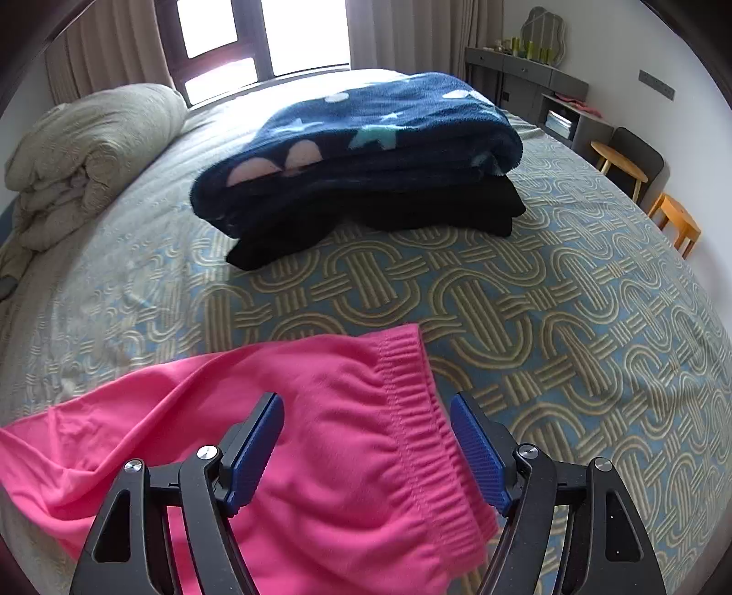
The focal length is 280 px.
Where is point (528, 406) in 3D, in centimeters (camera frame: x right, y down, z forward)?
(10.3, 5.4, 15.6)

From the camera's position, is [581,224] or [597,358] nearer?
[597,358]

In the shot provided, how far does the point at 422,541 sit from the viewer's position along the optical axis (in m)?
0.097

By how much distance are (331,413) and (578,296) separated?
0.736 feet

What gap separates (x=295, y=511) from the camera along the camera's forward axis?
0.113 metres

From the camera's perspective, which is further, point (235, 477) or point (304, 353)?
point (304, 353)

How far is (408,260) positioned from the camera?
228 millimetres

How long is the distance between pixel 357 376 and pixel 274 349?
0.188 ft

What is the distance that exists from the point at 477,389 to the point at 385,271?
11.5cm

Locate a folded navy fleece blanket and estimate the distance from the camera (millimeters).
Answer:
[366,147], 178 millimeters

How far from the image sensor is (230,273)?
237 millimetres

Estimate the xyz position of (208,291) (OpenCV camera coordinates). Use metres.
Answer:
(-0.143, -0.028, 0.223)

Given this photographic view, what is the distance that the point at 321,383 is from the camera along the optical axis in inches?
5.60

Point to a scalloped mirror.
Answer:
(544,34)

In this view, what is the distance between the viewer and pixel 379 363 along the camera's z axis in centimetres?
15.0

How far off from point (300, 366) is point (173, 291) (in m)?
0.190

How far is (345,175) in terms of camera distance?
7.77 inches

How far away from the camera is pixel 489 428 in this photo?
0.276 ft

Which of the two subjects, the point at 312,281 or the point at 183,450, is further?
the point at 312,281
